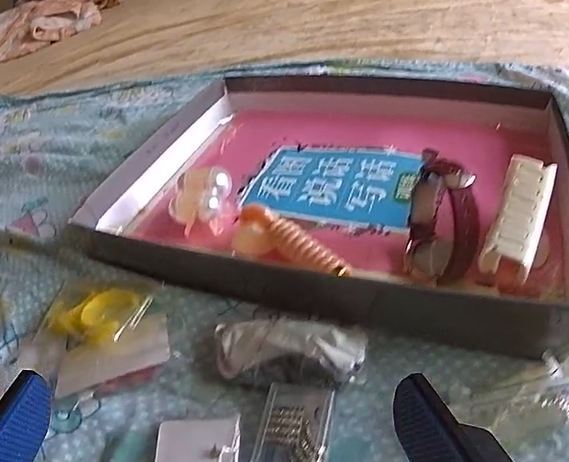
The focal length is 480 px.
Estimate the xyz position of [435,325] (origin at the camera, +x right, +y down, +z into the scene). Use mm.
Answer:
(73, 44, 219)

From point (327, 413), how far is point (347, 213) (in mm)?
145

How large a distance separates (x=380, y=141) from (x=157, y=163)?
176 millimetres

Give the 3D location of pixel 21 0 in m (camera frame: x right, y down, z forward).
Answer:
(-0.841, -0.783, 1.280)

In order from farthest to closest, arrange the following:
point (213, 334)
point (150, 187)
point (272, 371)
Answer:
point (150, 187), point (213, 334), point (272, 371)

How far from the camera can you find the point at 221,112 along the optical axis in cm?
43.9

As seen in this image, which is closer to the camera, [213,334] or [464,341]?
[464,341]

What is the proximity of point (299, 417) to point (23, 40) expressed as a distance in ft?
3.733

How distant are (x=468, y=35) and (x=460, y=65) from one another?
0.400 ft

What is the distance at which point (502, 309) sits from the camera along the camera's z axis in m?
0.194

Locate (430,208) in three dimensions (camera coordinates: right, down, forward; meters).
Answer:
(0.080, -0.012, 0.253)

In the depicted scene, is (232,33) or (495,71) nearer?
(495,71)

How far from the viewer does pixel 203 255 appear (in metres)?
0.244

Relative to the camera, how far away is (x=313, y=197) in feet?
1.063

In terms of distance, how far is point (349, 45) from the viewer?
540 mm

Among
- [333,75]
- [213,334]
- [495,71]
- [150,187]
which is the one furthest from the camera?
[495,71]

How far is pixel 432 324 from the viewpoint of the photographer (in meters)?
0.219

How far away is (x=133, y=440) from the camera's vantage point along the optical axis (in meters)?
0.211

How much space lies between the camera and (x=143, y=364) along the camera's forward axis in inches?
8.91

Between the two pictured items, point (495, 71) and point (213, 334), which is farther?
point (495, 71)

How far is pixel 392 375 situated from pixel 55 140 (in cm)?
42.0

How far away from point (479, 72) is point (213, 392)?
1.308 feet

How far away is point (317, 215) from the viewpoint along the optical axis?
1.013 feet
